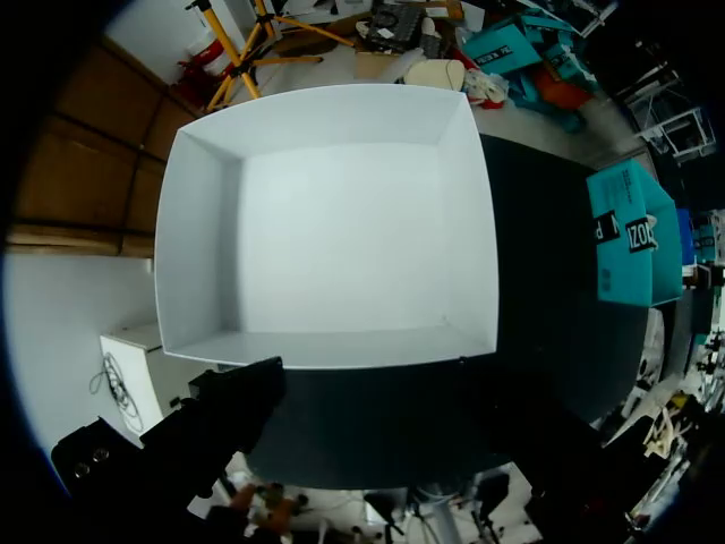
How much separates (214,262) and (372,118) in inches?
12.59

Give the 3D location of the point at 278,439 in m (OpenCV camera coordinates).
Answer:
(-0.168, 0.298, 0.347)

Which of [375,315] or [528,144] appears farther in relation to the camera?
[528,144]

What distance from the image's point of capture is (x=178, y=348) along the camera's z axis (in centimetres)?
22.4

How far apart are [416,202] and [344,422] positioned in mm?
371

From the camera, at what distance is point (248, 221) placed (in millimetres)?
338

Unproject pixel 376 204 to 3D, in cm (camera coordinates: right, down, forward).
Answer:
(1.1, -10.8, 34.1)

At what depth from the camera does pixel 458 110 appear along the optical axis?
0.752 ft

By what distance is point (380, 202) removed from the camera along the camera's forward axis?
0.341m

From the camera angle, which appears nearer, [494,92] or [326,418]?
[326,418]

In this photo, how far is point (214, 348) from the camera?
0.241 meters

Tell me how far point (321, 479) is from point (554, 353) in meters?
0.530

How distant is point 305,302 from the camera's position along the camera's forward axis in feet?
1.123

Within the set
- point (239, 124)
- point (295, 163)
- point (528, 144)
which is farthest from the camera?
point (528, 144)

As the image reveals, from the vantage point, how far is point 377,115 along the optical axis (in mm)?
260

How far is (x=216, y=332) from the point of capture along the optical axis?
323mm

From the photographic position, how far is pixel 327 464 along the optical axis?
34.9 centimetres

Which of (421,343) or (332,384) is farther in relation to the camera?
(332,384)

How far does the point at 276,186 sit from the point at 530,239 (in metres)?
0.435

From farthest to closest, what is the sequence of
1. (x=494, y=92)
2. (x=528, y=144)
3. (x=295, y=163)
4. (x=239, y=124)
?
(x=528, y=144) > (x=494, y=92) > (x=295, y=163) > (x=239, y=124)

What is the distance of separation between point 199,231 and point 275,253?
127mm

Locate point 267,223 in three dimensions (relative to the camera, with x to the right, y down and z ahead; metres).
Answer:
(-0.155, -0.083, 0.339)

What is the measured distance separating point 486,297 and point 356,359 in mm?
145
